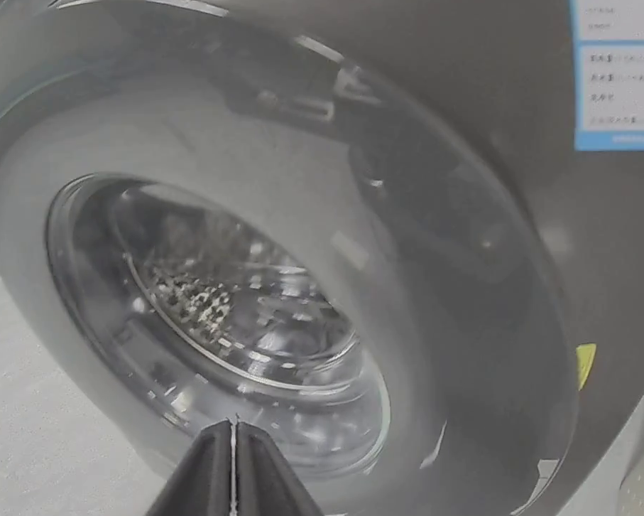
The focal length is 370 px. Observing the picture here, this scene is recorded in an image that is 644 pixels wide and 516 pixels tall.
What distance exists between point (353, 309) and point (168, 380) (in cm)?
28.6

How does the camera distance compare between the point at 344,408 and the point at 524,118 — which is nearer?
the point at 524,118

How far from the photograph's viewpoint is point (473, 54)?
11.8 cm

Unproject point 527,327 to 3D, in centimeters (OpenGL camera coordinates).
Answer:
(10.1, -3.4, -17.6)

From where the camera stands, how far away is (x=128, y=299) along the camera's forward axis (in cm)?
36.6

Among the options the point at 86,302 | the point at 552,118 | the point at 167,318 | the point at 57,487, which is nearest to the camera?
the point at 552,118

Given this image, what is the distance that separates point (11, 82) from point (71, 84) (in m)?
0.069

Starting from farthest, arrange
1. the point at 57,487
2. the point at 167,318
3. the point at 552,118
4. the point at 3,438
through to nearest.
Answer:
the point at 3,438, the point at 57,487, the point at 167,318, the point at 552,118

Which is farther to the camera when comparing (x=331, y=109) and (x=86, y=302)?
(x=86, y=302)

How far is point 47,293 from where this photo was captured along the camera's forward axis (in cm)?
30.0

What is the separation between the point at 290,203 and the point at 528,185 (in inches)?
4.14

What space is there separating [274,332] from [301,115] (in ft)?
1.042

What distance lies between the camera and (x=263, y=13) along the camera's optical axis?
0.416 feet

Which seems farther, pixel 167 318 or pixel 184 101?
pixel 167 318

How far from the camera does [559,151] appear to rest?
12.8 centimetres

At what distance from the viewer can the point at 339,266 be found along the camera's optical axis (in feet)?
0.631

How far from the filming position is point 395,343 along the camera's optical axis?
207mm

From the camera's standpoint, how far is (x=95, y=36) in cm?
15.1

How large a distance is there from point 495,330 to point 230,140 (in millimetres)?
162

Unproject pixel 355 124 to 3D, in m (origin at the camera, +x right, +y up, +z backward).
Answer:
(0.015, 0.054, -0.149)

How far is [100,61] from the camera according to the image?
16.2cm

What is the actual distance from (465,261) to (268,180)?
100 mm

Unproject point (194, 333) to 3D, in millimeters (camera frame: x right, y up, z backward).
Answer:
(-151, -94, -426)
